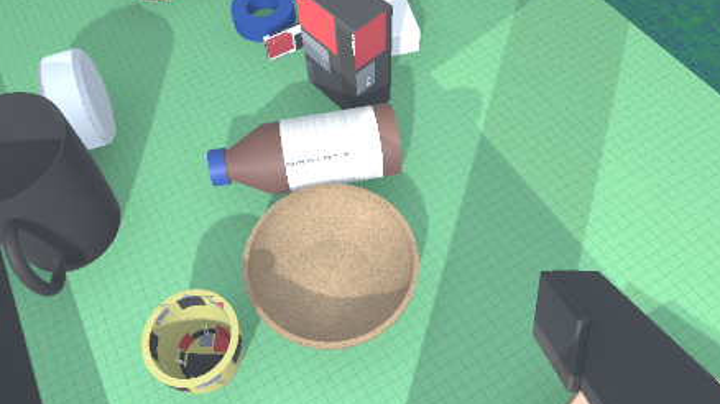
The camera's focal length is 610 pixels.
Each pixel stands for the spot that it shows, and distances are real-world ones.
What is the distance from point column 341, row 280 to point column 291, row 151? 10cm
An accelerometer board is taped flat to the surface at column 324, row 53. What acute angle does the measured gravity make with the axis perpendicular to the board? 90°
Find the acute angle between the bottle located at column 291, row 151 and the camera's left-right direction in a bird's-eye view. 10°
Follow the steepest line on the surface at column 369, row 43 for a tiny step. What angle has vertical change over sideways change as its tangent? 90°
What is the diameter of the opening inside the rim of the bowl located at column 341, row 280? 12cm
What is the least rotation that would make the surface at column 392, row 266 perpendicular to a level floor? 56°
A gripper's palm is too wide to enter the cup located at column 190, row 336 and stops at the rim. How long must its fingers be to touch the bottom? 5cm
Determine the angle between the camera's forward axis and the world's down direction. 29°
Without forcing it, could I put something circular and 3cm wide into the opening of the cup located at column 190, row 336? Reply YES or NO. YES
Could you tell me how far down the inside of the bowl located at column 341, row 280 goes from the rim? 3cm
